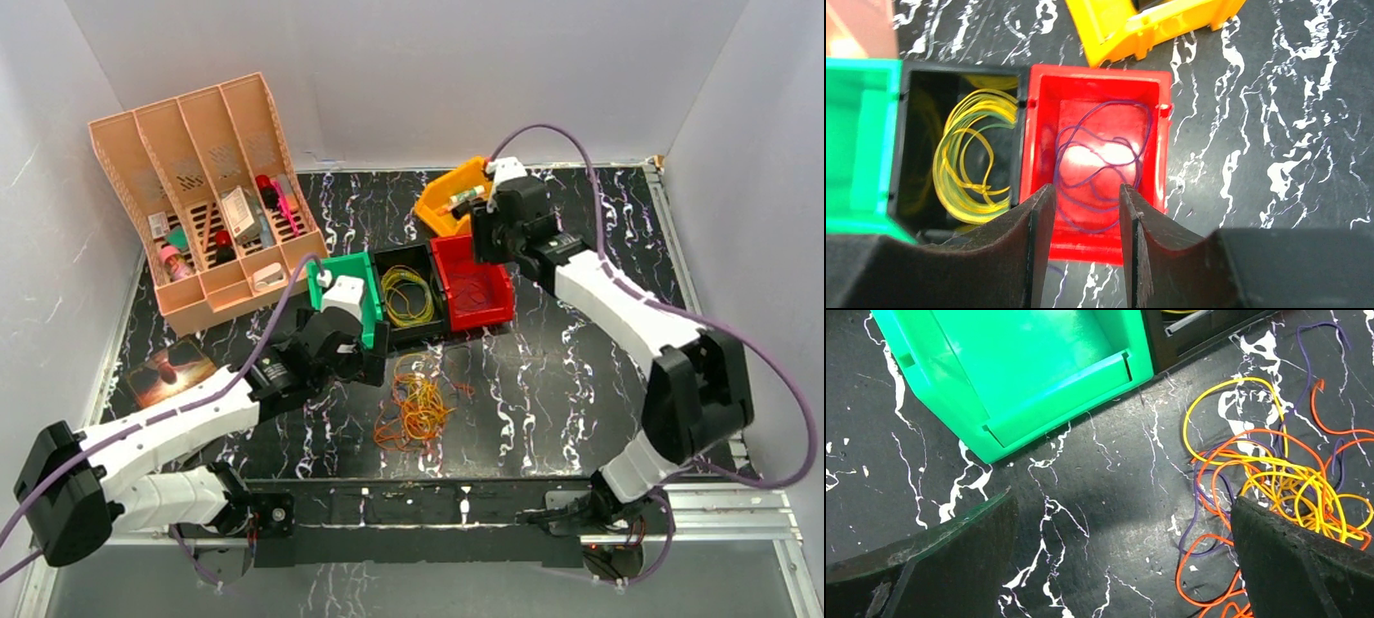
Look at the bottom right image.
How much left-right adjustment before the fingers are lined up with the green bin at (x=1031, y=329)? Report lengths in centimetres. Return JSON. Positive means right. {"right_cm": -6.4}
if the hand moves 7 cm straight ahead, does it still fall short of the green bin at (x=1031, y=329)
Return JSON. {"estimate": true}
